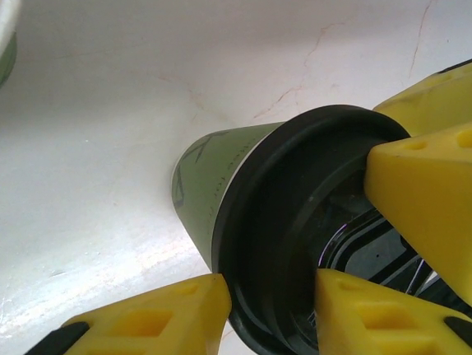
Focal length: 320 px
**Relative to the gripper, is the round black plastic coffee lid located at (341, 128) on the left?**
no

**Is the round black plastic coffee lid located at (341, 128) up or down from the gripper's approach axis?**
up

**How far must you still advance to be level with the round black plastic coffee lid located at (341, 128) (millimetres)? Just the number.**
26

